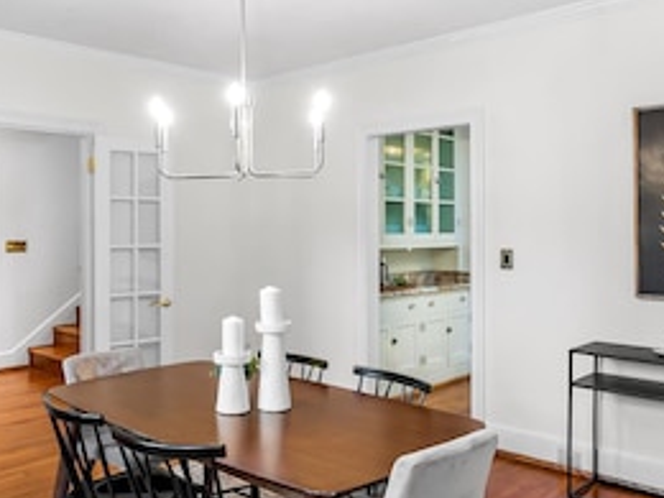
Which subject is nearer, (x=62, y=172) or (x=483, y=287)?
(x=483, y=287)

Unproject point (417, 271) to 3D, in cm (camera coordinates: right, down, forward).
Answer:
(82, 23, 704)

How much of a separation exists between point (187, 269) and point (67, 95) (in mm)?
1563

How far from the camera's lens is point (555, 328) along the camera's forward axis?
4.10m

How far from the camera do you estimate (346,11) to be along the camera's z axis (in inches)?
154

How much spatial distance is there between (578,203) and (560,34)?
0.97 m

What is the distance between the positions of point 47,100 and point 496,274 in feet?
10.1

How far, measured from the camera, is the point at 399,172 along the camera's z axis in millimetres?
5946

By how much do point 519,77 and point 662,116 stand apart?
2.75 feet

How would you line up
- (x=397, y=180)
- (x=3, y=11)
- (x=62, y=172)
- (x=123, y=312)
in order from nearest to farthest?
(x=3, y=11) → (x=123, y=312) → (x=397, y=180) → (x=62, y=172)

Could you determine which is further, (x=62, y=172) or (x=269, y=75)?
(x=62, y=172)

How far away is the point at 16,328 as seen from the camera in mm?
6546

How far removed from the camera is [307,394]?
112 inches

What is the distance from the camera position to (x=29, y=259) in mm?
6700

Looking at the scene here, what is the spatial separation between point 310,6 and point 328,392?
214 cm

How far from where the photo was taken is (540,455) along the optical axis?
13.7ft

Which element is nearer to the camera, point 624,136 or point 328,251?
point 624,136

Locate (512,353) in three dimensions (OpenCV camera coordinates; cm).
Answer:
(106, 63, 427)

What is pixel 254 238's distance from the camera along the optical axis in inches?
223

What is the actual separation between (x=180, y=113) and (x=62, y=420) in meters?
3.35

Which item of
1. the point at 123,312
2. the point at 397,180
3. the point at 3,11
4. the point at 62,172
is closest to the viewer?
the point at 3,11

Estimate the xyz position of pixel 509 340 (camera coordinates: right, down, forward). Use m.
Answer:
(1.04, 0.55, 4.28)

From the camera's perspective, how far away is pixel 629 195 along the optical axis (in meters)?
3.82
